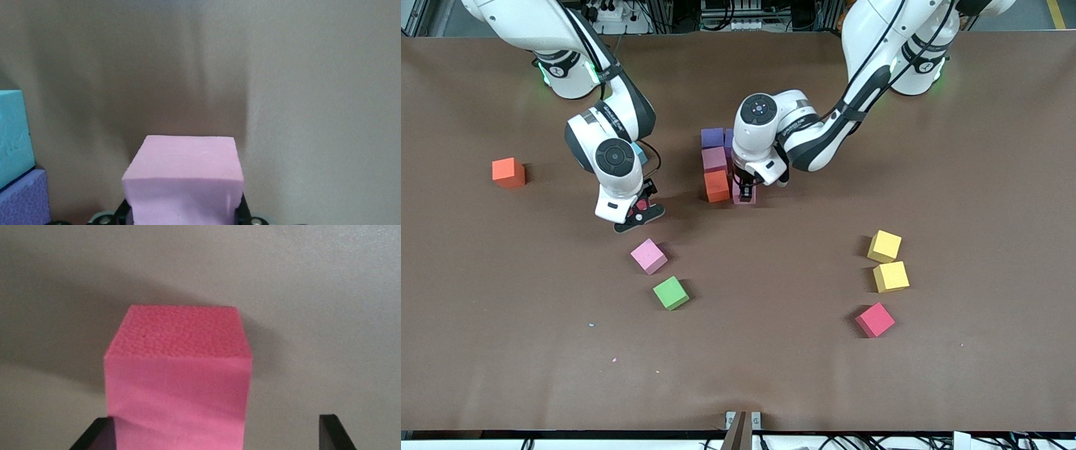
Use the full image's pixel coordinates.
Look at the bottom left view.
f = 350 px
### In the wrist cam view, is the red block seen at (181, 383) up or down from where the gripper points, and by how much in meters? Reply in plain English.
A correction of 0.025 m up.

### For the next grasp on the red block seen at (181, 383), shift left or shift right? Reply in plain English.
Left, judging by the image.

